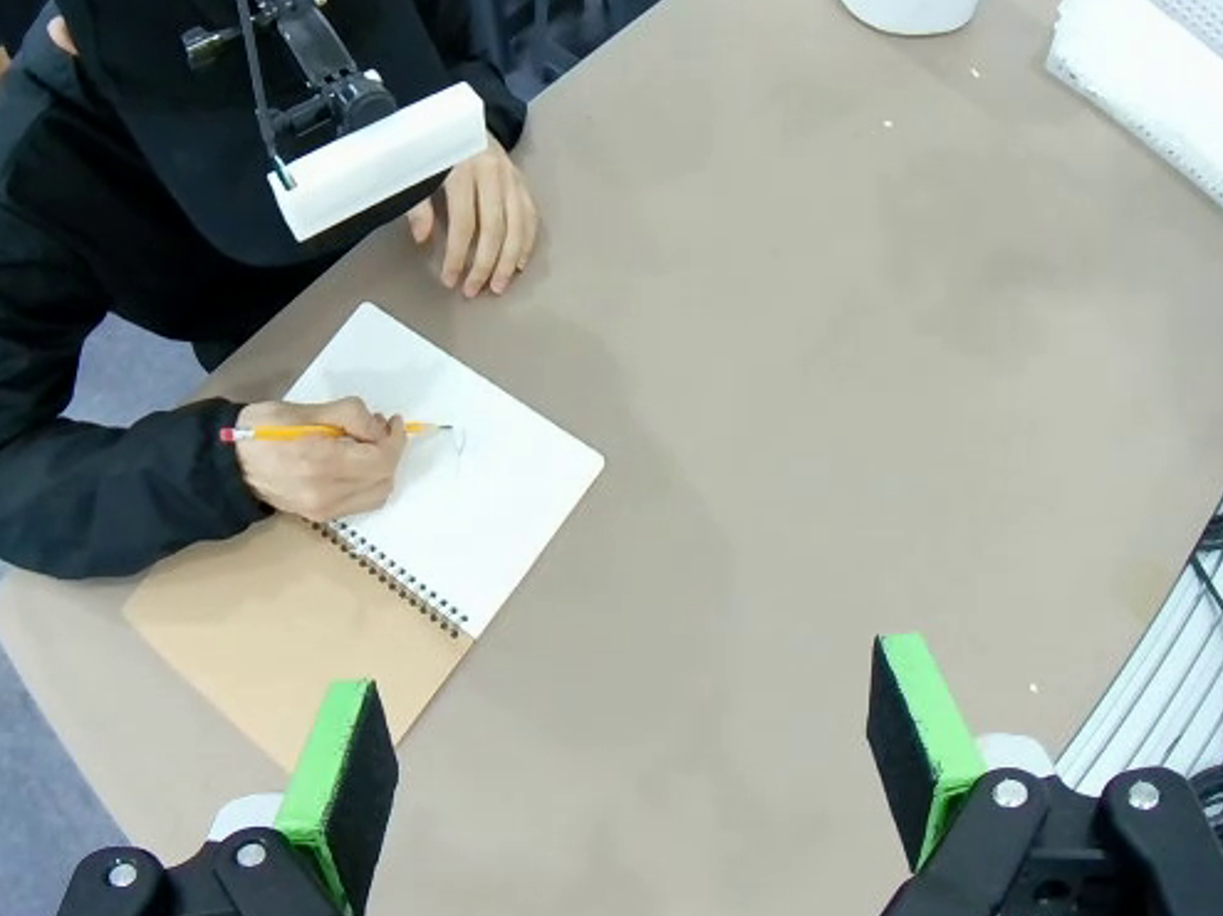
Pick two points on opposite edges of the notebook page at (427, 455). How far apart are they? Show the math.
Real span: about 13.2 cm
Edge pixels: (364, 541), (483, 380)
Apparent span = sqrt((483 - 364)^2 + (541 - 380)^2) = 200 px
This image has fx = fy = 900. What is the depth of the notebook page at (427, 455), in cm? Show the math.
Distance = focal length * real span / apparent span = 900 * 13.2 / 200 = 59.4 cm
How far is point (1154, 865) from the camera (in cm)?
6.9
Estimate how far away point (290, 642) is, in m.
0.546
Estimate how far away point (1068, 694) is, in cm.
48.6
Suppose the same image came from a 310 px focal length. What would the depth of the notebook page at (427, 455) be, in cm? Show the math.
Distance = focal length * real span / apparent span = 310 * 13.2 / 200 = 20.5 cm
